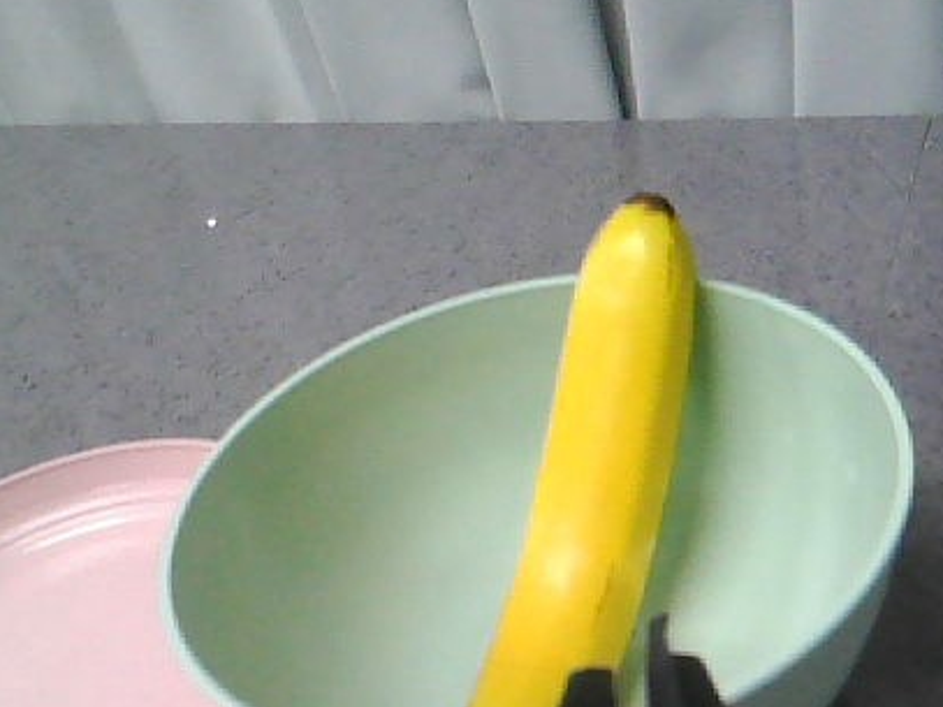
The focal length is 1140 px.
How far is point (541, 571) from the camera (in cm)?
33.8
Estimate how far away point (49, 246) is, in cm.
70.3
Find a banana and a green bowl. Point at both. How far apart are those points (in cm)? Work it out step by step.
Banana: at (571, 606), depth: about 33.3 cm
Green bowl: at (351, 525), depth: about 37.4 cm
Difference in the image plane: about 7.7 cm
Depth difference = 37.4 - 33.3 = 4.1 cm
Total distance = sqrt(difference in the image plane^2 + depth difference^2) = sqrt(7.7^2 + 4.1^2) = 8.7 cm
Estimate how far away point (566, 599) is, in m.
0.334
